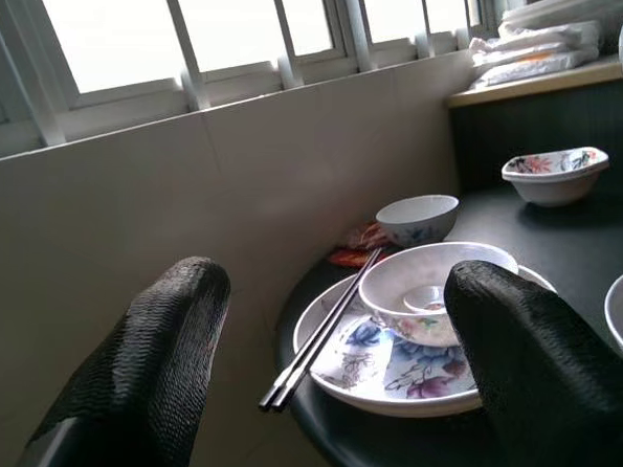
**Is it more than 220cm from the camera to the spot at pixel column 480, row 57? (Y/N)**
N.

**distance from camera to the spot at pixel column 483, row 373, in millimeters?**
It's about 85mm away.

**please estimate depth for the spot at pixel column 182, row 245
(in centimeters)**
Approximately 51.8cm.

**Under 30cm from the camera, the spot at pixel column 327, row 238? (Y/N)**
N.

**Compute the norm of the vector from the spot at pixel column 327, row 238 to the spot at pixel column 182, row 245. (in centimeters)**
Looks like 24.2cm.

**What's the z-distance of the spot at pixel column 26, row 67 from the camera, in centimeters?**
Approximately 45.1cm.

